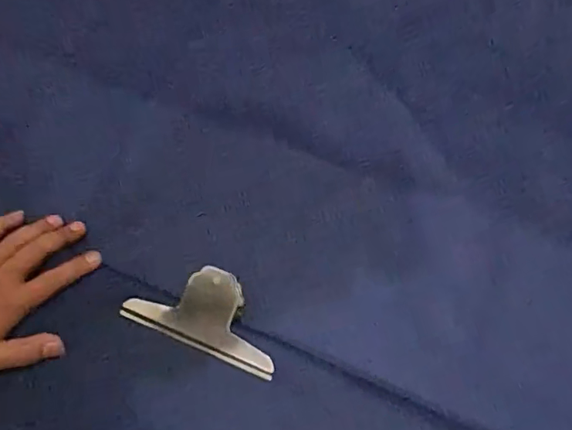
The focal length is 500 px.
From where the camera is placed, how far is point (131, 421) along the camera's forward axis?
40.7 centimetres

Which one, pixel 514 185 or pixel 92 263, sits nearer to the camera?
pixel 92 263

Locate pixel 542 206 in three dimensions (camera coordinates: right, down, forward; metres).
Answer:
(0.248, -0.009, 0.487)

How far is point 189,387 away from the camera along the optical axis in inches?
16.26

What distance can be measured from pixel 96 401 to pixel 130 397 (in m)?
0.028

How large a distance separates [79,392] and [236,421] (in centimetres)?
13.5

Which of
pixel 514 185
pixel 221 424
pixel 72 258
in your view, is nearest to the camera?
pixel 221 424

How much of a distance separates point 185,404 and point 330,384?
0.121 m

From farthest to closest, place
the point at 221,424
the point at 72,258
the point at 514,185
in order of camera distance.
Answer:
the point at 514,185
the point at 72,258
the point at 221,424

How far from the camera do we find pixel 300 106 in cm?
50.7

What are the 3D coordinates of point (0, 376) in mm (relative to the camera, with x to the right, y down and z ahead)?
(-236, 133, 403)

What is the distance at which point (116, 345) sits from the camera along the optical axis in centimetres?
42.2

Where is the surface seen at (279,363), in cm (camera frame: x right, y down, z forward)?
(-0.6, 12.2, 40.9)

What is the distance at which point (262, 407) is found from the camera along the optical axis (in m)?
0.404

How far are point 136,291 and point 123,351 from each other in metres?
0.053

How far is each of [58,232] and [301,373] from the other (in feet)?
0.841

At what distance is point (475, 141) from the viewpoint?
488 millimetres

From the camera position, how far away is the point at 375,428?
40.2cm

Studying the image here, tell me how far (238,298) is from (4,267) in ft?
0.674

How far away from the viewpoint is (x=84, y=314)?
1.399 ft

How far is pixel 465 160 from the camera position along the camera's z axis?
1.626ft
